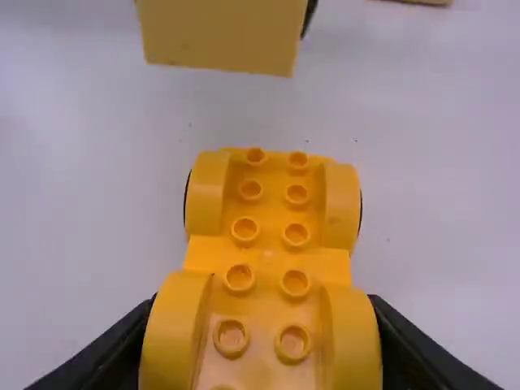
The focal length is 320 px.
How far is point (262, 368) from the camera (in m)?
0.077
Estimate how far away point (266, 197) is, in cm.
10.6
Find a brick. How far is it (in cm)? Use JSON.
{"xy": [218, 37], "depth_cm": 6.3}
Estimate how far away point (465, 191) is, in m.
0.164
